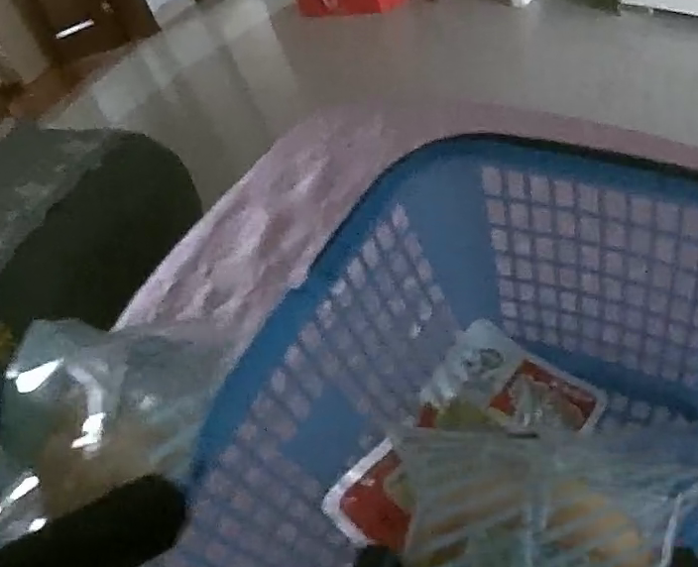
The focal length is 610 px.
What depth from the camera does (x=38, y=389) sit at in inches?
5.47

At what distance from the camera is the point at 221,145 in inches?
60.62

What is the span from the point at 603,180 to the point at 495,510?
0.16 m

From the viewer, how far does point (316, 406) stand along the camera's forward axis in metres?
0.24

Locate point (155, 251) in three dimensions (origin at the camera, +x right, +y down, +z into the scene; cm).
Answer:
(-25.4, -4.9, 76.4)

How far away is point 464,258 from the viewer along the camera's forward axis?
0.943 ft

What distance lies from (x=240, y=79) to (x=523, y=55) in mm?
856

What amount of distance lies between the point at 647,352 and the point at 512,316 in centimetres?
7.3

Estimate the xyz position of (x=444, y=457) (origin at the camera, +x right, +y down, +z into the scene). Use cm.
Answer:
(1.8, 3.4, 11.6)

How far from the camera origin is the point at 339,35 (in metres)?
1.75

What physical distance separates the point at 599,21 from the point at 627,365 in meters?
1.39

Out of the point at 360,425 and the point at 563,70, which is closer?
the point at 360,425

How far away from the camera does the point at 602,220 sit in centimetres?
23.2

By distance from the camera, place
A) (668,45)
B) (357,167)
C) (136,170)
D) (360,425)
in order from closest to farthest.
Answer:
(360,425), (357,167), (136,170), (668,45)

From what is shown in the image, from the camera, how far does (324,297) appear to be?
0.24 meters

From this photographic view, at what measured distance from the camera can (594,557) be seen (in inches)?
3.60

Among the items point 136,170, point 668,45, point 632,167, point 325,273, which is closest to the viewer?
point 632,167

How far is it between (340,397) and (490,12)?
5.171 ft

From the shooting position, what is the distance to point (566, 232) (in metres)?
0.25

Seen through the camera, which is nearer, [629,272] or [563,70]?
[629,272]

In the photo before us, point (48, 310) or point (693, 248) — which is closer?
point (693, 248)

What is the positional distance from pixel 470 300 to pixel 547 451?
0.662 feet

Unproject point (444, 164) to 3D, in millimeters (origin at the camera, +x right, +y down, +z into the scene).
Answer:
(39, -51, 255)
